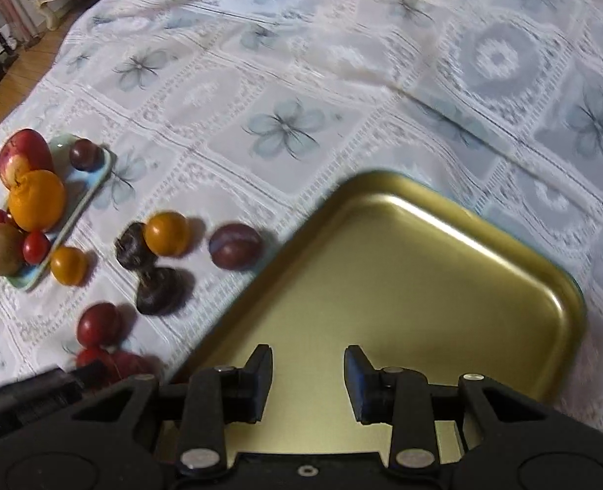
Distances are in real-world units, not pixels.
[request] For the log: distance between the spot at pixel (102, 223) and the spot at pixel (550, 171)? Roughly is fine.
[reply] About 45 cm.
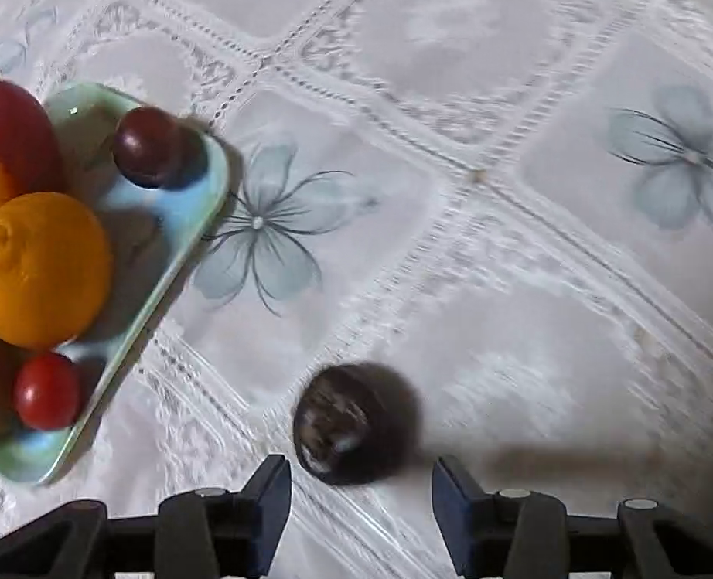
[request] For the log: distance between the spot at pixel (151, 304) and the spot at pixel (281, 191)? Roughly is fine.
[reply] About 7 cm.
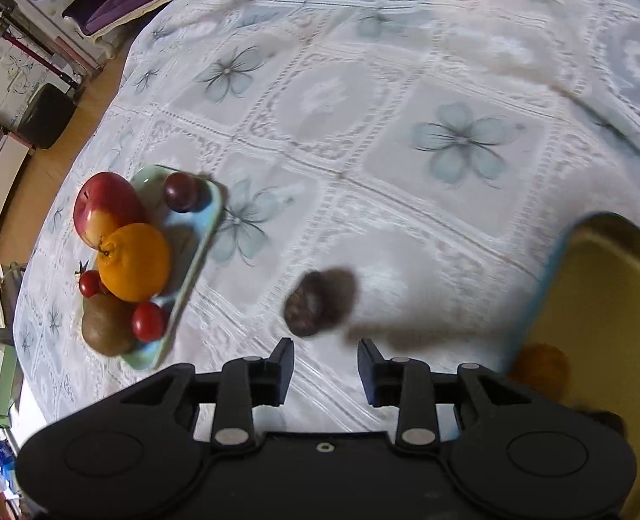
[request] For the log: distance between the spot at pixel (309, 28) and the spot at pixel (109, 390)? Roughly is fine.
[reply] About 42 cm.
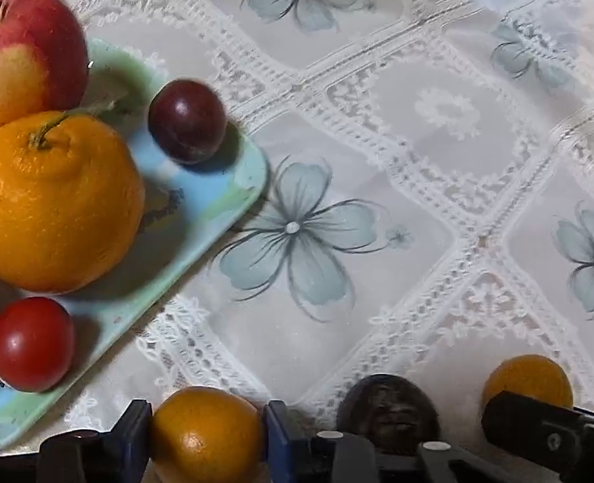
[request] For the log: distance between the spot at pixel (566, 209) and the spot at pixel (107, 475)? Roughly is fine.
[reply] About 27 cm.
